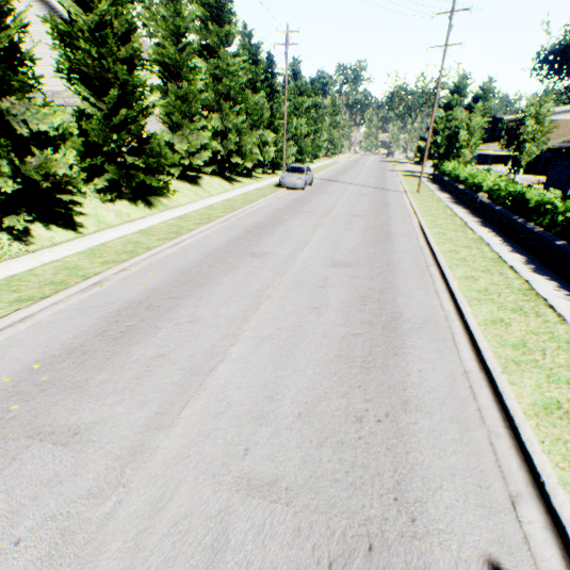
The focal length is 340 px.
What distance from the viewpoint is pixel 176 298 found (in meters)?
7.94

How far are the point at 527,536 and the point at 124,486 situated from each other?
414 centimetres

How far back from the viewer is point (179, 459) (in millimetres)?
3883

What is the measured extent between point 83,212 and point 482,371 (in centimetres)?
1432

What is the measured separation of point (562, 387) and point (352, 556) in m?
4.36

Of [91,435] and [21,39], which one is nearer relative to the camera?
[91,435]

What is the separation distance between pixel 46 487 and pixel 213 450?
1.75 m

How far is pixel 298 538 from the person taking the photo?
10.2ft

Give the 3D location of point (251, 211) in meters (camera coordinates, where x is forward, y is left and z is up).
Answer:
(18.07, 1.71, 3.79)

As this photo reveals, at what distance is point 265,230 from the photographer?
46.8 ft

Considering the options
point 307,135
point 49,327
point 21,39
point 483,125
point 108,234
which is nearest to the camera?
point 49,327

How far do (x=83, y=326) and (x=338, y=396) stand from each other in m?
5.10

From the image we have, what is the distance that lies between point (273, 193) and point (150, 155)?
31.2 feet

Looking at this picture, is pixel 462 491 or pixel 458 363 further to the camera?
pixel 458 363

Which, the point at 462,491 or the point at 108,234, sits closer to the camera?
the point at 462,491

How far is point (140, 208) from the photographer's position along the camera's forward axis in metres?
16.2

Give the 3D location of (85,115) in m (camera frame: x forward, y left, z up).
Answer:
(14.24, 8.02, 6.78)

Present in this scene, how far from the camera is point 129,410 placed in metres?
4.59

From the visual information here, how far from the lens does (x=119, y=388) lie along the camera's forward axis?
5.01 metres

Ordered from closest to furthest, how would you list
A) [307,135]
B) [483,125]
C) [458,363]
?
1. [458,363]
2. [483,125]
3. [307,135]

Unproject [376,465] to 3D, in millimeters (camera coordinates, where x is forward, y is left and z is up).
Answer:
(3886, -1081, -2126)

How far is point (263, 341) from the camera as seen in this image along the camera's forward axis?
6.33 m

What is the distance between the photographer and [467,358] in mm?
6021
